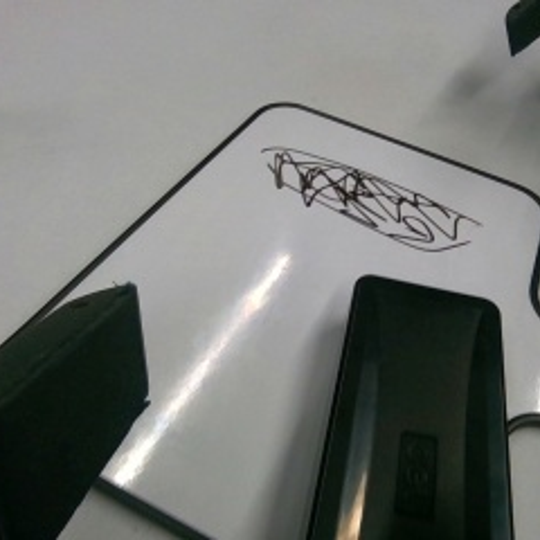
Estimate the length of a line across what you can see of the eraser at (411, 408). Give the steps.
True span ≈ 4.9 cm
Opposite edges: (331, 408), (505, 408)
Span in the image = 505 - 331 = 174 px
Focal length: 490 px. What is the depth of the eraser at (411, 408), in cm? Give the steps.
Depth = focal length * true span / span in the image = 490 * 4.9 / 174 = 13.8 cm
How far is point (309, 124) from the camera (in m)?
0.263
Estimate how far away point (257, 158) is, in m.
0.239
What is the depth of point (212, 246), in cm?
19.9
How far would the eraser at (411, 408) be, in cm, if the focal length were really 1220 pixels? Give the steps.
Depth = focal length * true span / span in the image = 1220 * 4.9 / 174 = 34.4 cm
